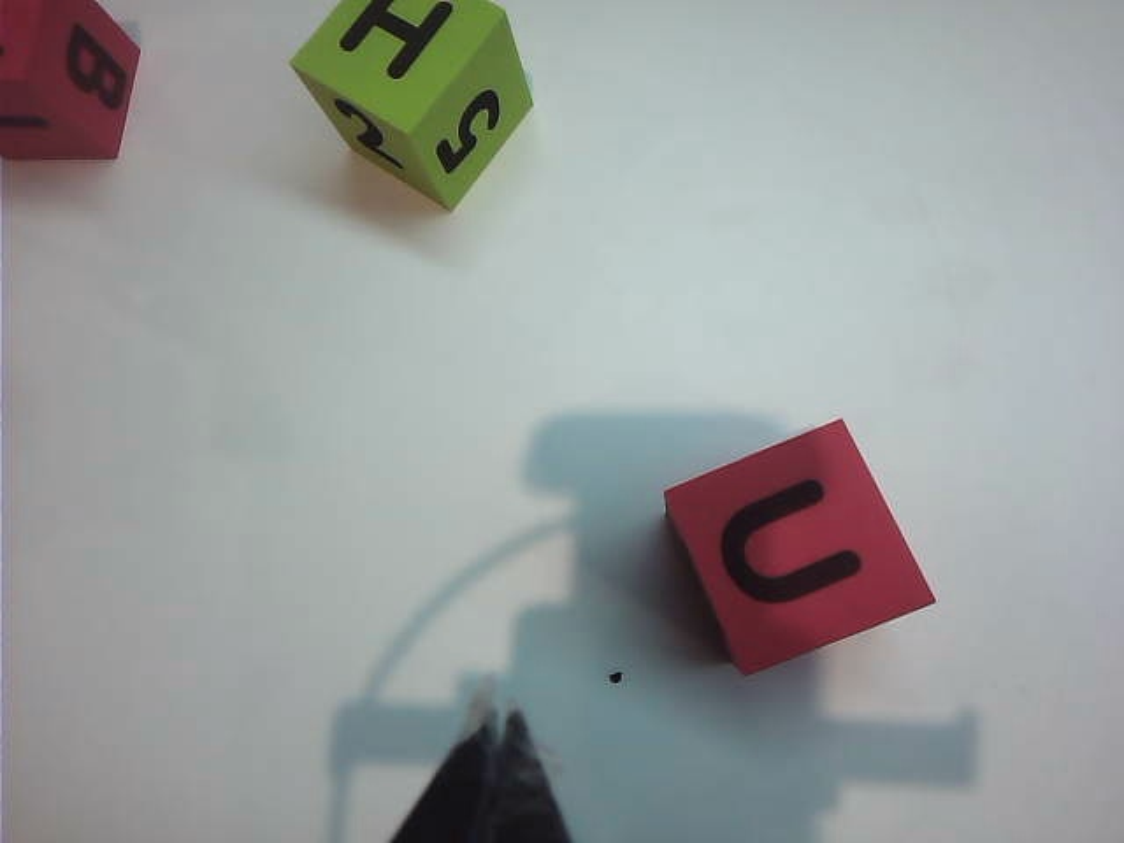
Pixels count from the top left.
If a horizontal line sweeps down the photo from its top edge, which would it touch first, the green block at column 418, row 79 or the red block at column 801, row 561? -> the green block
A speaker who always confuses left and right asks for 'the left one' of the green block at column 418, row 79 and the red block at column 801, row 561 in this picture. Which do they actually want, the red block at column 801, row 561 or the green block at column 418, row 79? -> the red block
